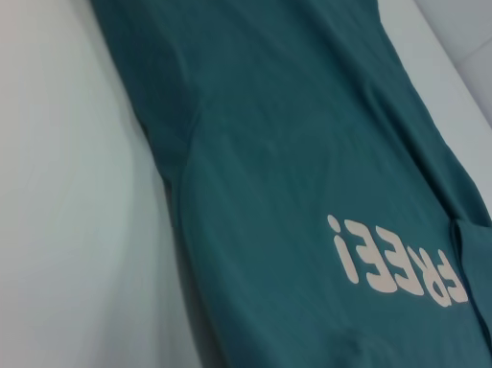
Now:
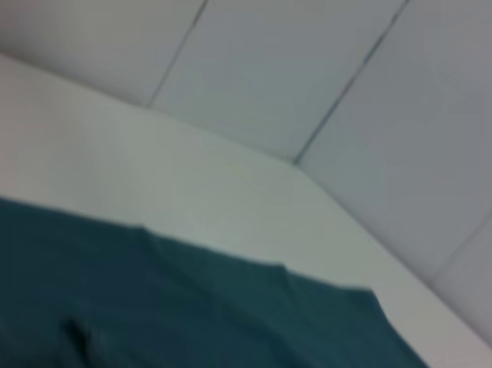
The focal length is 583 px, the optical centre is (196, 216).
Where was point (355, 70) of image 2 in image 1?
out of view
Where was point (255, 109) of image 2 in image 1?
out of view
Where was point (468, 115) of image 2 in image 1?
out of view
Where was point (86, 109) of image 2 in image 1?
out of view
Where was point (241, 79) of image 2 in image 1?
out of view
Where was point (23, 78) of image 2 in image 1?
out of view
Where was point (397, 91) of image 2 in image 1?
out of view
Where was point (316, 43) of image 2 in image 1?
out of view
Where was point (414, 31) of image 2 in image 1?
out of view
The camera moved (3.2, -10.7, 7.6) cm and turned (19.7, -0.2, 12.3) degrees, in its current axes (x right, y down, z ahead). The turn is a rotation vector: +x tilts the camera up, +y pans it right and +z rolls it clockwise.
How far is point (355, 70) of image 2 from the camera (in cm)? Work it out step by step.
Match in image 1: out of view, so can't triangulate
Depth by eye ≈ 110.5 cm
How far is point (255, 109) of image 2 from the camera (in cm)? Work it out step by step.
Match in image 1: out of view, so can't triangulate
Depth by eye ≈ 106.5 cm
